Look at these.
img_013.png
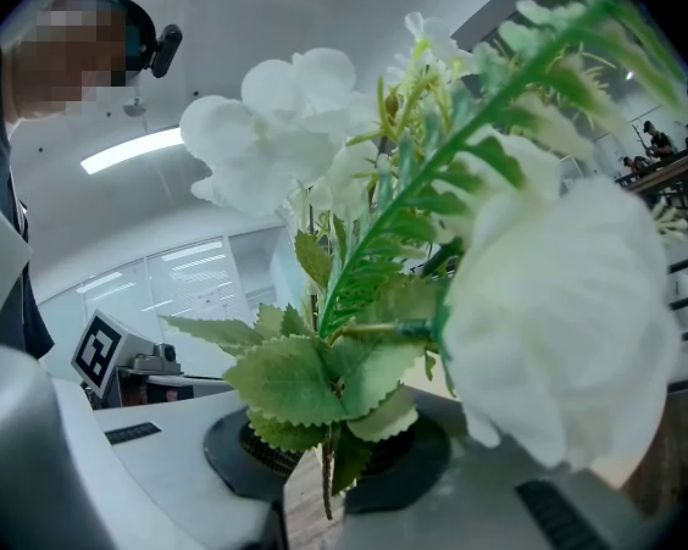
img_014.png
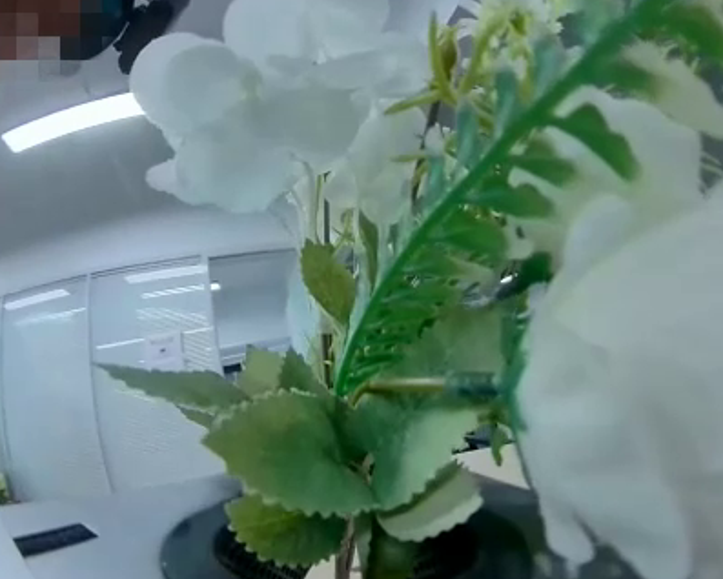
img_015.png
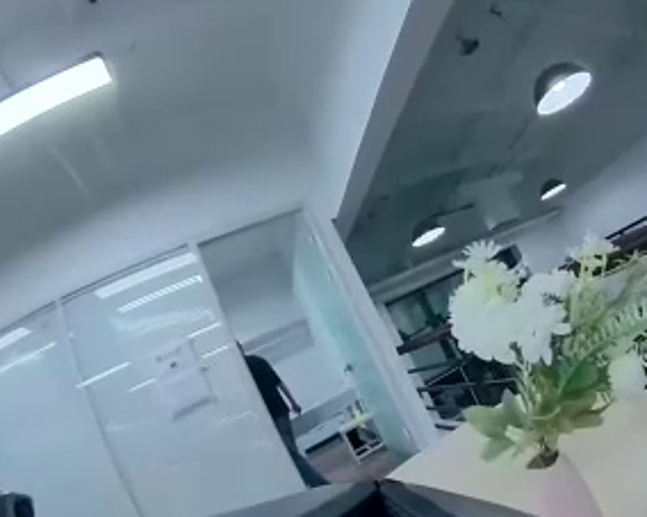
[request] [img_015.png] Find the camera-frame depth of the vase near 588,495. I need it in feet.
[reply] About 0.6 feet.
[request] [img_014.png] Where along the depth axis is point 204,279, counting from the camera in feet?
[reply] About 7.4 feet.
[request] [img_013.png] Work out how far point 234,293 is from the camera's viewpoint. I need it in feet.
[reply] About 6.9 feet.
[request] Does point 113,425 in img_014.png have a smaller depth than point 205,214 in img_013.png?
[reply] Yes.
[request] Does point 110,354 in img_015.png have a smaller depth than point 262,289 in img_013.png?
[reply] Yes.
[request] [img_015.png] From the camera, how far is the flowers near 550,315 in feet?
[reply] About 0.6 feet.
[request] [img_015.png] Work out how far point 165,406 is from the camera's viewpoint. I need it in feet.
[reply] About 7.2 feet.
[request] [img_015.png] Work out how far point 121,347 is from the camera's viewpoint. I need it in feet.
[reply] About 7.6 feet.
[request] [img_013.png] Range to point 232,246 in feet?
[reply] About 7.8 feet.
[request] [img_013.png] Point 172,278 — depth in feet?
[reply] About 5.8 feet.
